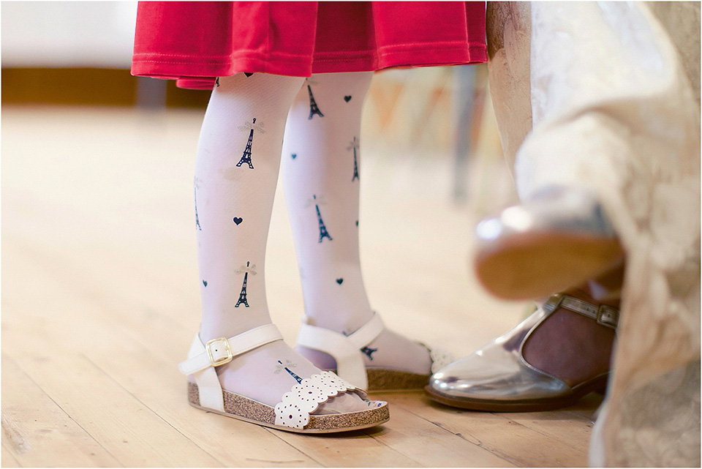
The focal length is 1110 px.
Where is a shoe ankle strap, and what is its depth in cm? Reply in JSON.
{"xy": [227, 348], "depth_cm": 85.8}
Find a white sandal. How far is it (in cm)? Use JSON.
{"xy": [289, 402], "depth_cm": 83.1}
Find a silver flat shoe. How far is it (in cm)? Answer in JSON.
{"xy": [512, 372], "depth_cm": 89.4}
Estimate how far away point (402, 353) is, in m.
0.950
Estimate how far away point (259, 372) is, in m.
0.853
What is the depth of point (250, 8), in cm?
77.6
